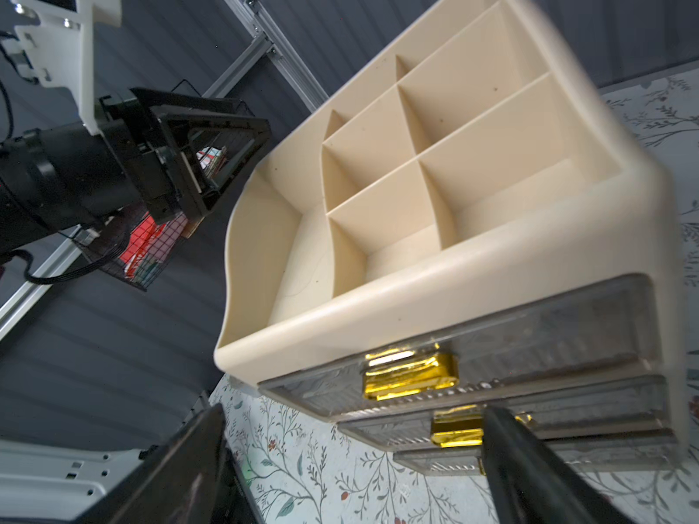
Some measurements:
> Can you measure point 182,390 to point 404,470 in cm? Digits only.
56.8
> i need the depth for point 515,470
Give it in cm. Digits only.
8.2
> Estimate how far from the lens point 182,390 is. Give it in cm. Digits only.
67.7
> Camera-to-point 109,350 range in cm? Digits only.
59.3
> Which has the larger depth value, point 525,492 or point 404,470?
point 404,470
> Could you estimate how far point 163,183 is from the camera in cm? Digits only.
20.8
> Depth of point 394,122 from the viewer in cm? Digits only.
18.5
